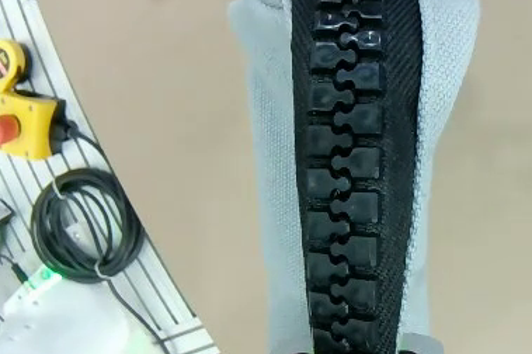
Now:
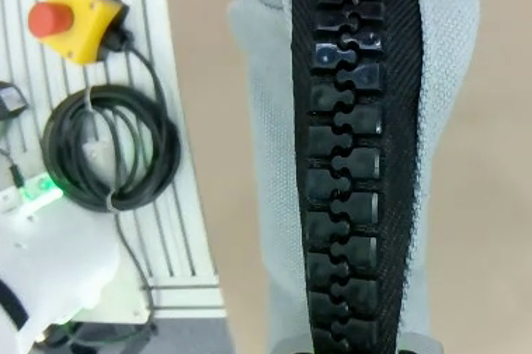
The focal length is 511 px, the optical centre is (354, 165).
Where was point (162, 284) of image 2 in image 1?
[172, 334]
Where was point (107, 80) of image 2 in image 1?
[68, 167]
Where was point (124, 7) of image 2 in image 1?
[60, 102]
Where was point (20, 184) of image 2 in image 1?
[24, 279]
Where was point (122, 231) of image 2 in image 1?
[120, 294]
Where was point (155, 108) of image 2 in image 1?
[111, 179]
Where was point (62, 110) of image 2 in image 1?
[39, 203]
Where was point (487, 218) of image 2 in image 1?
hidden
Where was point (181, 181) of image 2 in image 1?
[154, 235]
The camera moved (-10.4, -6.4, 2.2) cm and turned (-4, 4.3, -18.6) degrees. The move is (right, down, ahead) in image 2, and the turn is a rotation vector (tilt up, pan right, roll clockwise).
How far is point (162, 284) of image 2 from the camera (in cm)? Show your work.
Match in image 1: (172, 334)
Lens distortion: too large to triangulate
Estimated depth: about 60.0 cm
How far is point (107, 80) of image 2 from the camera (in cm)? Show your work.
Match in image 1: (68, 167)
Lens distortion: too large to triangulate
Estimated depth: about 53.3 cm
